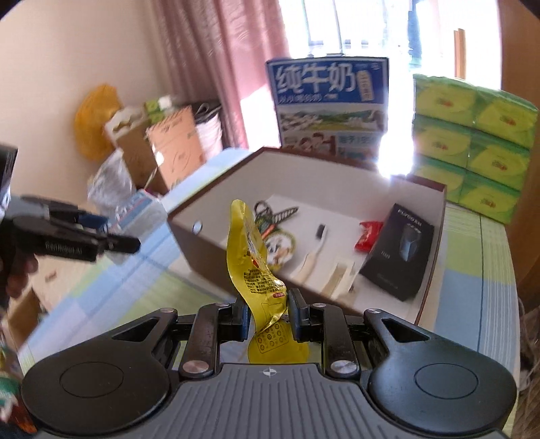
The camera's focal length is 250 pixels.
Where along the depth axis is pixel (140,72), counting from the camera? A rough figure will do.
about 1549 millimeters
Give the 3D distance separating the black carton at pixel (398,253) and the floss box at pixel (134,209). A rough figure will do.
about 327 millimeters
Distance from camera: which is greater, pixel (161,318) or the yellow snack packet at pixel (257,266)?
the yellow snack packet at pixel (257,266)
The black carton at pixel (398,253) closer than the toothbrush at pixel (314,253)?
yes
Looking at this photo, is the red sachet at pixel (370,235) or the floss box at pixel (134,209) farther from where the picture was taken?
the red sachet
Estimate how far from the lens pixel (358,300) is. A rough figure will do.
about 328 millimeters
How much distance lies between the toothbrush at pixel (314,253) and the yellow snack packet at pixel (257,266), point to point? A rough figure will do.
about 299 millimeters
